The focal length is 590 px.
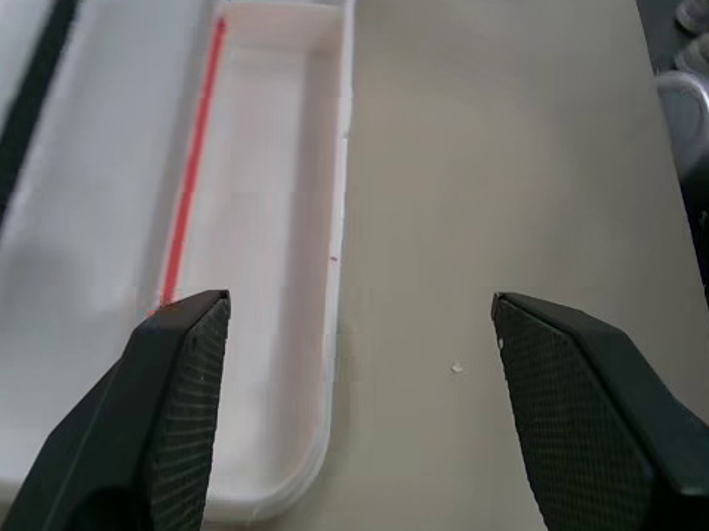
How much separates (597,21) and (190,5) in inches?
6.03

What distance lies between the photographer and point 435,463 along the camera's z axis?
0.470 ft

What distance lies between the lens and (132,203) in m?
0.16

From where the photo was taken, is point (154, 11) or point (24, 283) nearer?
point (24, 283)

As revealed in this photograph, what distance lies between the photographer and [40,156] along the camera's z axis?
0.502 feet

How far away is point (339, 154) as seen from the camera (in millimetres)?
176

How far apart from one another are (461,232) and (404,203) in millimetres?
19

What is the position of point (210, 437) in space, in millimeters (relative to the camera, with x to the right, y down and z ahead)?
(-21, 25, 84)

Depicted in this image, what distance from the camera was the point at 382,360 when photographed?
0.505 feet

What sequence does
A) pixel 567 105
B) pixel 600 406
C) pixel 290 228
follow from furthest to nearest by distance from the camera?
pixel 567 105 > pixel 290 228 > pixel 600 406

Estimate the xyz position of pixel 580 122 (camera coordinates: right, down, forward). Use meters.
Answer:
(0.077, -0.049, 0.204)

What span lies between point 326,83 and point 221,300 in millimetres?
110

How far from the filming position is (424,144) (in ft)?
0.62

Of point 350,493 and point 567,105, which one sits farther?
point 567,105

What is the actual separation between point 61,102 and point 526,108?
0.485ft

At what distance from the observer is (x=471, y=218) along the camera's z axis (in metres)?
0.18

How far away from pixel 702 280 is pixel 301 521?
139 millimetres

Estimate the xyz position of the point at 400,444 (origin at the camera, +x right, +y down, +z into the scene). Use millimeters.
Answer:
(11, 44, 145)

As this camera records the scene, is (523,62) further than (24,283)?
Yes

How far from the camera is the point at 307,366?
147 mm

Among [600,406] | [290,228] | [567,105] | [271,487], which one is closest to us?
[600,406]

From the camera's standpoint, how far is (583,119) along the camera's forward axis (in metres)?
0.20

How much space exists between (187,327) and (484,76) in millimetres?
163
